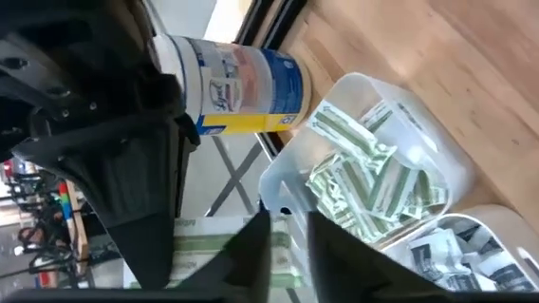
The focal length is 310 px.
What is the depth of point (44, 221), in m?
3.051
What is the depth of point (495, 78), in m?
0.243
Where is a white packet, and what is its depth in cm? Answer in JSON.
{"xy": [435, 248], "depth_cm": 26.5}
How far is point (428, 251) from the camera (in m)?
0.270
